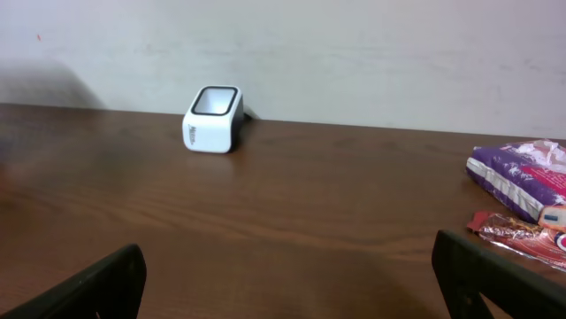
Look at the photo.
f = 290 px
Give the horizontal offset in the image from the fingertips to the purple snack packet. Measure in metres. 0.298 metres right
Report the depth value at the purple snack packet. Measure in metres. 0.359 metres
